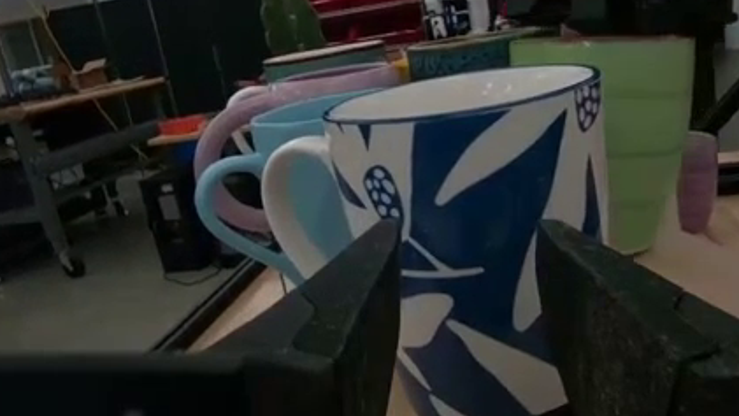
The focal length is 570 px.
[request] Does the end effector need a leftward or rightward shift to align with the lavender mug at (358,76)?
[reply] left
[request] What two moves in the plane normal to the approach direction would put the TCP in line with the blue mug at (464,155)?
[reply] left by 1 millimeter and up by 7 millimeters
[request] What's the camera's distance to the lavender mug at (358,76)?
[reply] 330 millimeters
